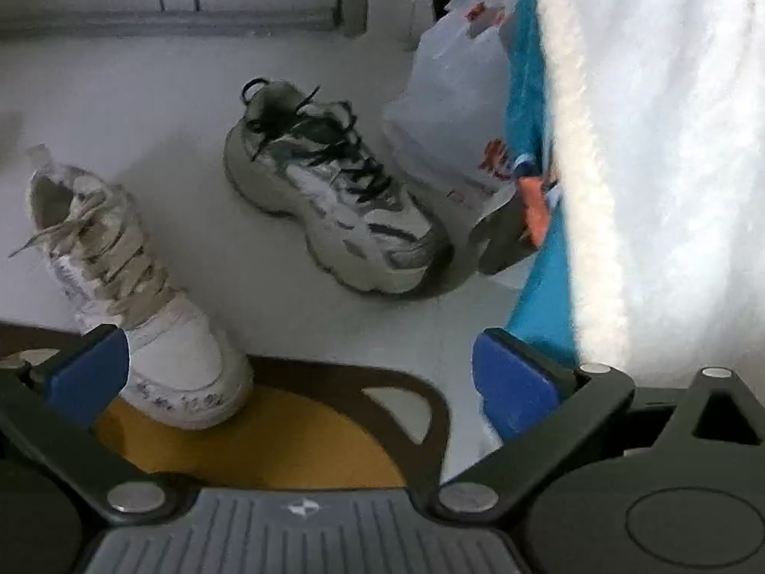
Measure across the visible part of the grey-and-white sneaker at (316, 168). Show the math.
Real size ≈ 22.3 cm
Edges: (245, 105), (430, 269)
Apparent size = sqrt((430 - 245)^2 + (269 - 105)^2) = 247 px
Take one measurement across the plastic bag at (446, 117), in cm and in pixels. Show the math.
Real size ≈ 18.7 cm
Edges: (443, 18), (450, 199)
Apparent size = sqrt((450 - 443)^2 + (199 - 18)^2) = 181 px
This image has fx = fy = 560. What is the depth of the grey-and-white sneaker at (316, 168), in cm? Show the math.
Depth = focal length * real size / apparent size = 560 * 22.3 / 247 = 50.6 cm
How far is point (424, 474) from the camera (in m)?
0.400
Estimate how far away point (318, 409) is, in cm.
44.0
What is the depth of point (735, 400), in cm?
6.8
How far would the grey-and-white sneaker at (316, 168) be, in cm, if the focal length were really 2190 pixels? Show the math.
Depth = focal length * real size / apparent size = 2190 * 22.3 / 247 = 197.7 cm
